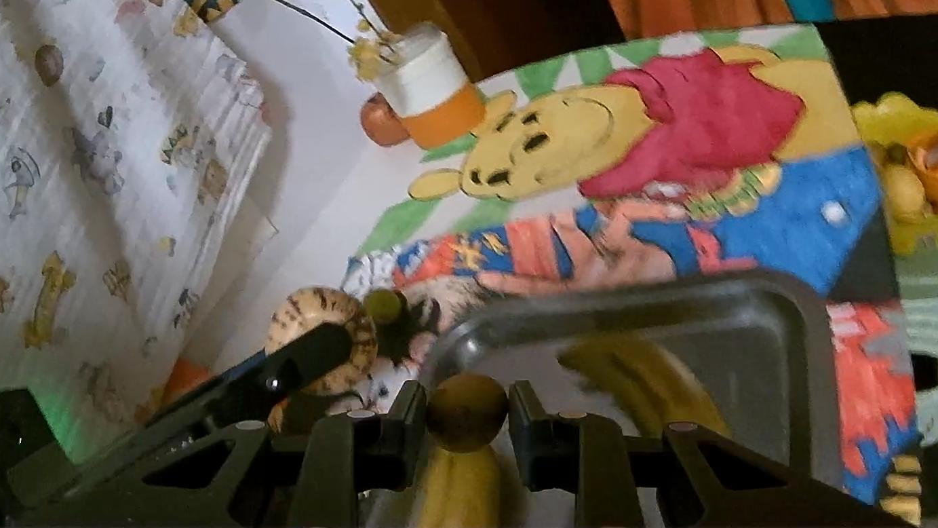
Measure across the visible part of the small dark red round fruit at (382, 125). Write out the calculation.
Real size ≈ 5.9 cm
Opposite edges: (365, 102), (396, 144)
Size in pixels = √((396 - 365)² + (144 - 102)²) = 52 px
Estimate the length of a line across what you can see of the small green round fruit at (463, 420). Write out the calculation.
Real size ≈ 2.3 cm
Opposite edges: (456, 452), (476, 374)
Size in pixels = √((476 - 456)² + (452 - 374)²) = 81 px
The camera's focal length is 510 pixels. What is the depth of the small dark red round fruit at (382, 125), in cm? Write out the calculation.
Distance from the camera = focal length · real size / size in pixels = 510 · 5.9 / 52 = 57.9 cm
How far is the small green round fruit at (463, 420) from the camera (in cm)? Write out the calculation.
Distance from the camera = focal length · real size / size in pixels = 510 · 2.3 / 81 = 14.5 cm
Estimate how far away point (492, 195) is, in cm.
38.8
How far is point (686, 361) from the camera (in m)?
0.210
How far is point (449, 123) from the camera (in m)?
0.475
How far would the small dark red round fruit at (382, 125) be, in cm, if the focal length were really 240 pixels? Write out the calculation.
Distance from the camera = focal length · real size / size in pixels = 240 · 5.9 / 52 = 27.2 cm
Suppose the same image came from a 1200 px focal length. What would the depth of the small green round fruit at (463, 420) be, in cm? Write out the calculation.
Distance from the camera = focal length · real size / size in pixels = 1200 · 2.3 / 81 = 34.1 cm
